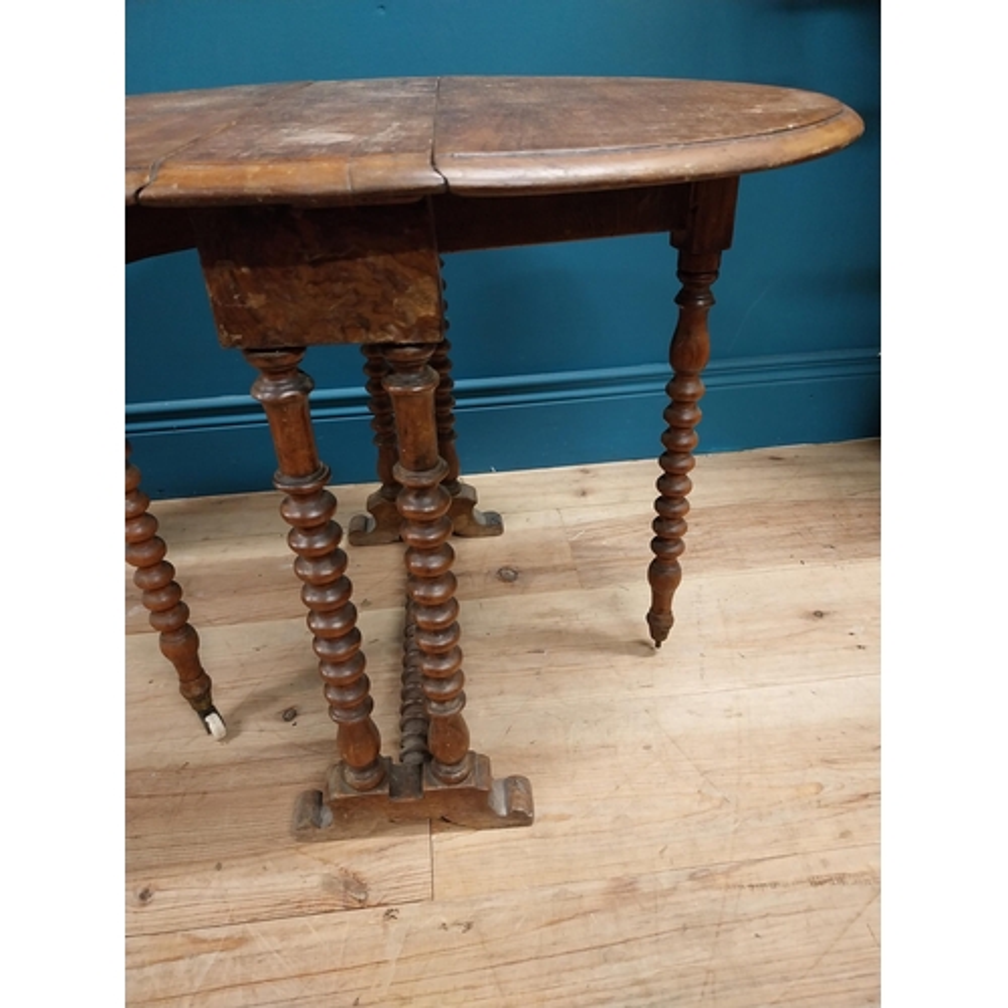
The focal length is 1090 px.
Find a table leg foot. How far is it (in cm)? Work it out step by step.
Location: (414, 803)
Endpoints: (295, 811), (531, 793)
Span in the image = √((531 − 295)² + (811 − 793)²) = 237 px
True span ≈ 31.7 cm
Distance = focal length × true span / span in the image = 1090 × 31.7 / 237 = 145.8 cm
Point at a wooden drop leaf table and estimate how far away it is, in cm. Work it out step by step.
Location: (373, 283)
Endpoints: (331, 833), (488, 77)
Span in the image = √((488 − 331)² + (833 − 77)²) = 772 px
True span ≈ 81.7 cm
Distance = focal length × true span / span in the image = 1090 × 81.7 / 772 = 115.4 cm
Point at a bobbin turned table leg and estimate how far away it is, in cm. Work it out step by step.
Location: (424, 656)
Endpoints: (424, 345), (424, 817)
Span in the image = 817 − 345 = 472 px
True span ≈ 59.4 cm
Distance = focal length × true span / span in the image = 1090 × 59.4 / 472 = 137.2 cm
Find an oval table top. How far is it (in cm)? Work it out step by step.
Location: (464, 138)
Endpoints: (126, 150), (857, 126)
Span in the image = √((857 − 126)² + (150 − 126)²) = 731 px
True span ≈ 72.0 cm
Distance = focal length × true span / span in the image = 1090 × 72.0 / 731 = 107.4 cm
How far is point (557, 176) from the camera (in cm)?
99.5
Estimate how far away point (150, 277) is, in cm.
199.0
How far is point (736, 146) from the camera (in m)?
1.042
